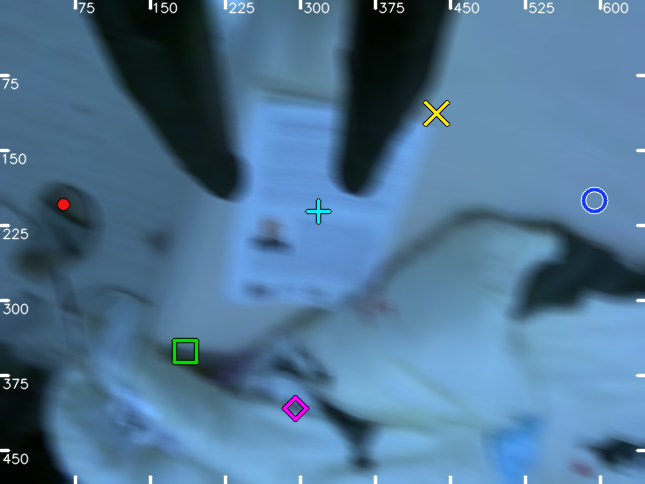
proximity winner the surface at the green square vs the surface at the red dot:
the surface at the green square
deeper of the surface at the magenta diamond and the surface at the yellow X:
the surface at the magenta diamond
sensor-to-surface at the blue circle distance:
36.4 centimeters
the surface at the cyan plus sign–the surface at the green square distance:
24.1 centimeters
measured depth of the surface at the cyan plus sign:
34.9 centimeters
